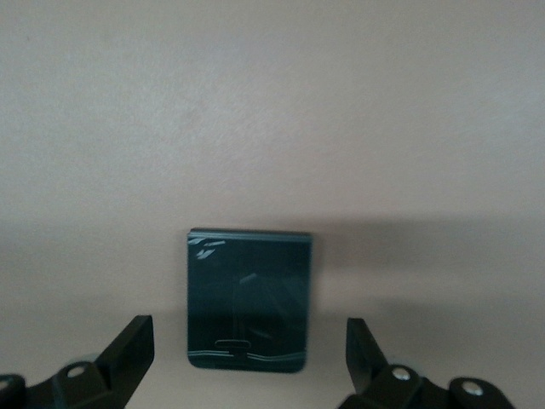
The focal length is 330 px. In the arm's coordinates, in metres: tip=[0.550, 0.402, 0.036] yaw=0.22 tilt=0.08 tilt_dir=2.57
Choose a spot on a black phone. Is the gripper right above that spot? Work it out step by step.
Black phone: pixel (248, 298)
Where the gripper would land: (258, 305)
Offset right in the picture ≈ -0.006 m
Offset up in the picture ≈ 0.003 m
Picture right, in the arm's axes = (cos(yaw), sin(yaw)) = (cos(0.22), sin(0.22)) = (0.976, 0.218)
Picture up, in the arm's axes = (-sin(yaw), cos(yaw)) = (-0.218, 0.976)
Move = offset right × picture right + offset up × picture up = -0.006 × (0.976, 0.218) + 0.003 × (-0.218, 0.976) = (-0.007, 0.002) m
New position = tip + move = (0.550, 0.402) + (-0.007, 0.002) = (0.543, 0.404) m
Distance to move = √((-0.007)² + 0.002²) = 0.007 m
Lined up (within 0.02 m)? 0.007 < 0.02, so yes
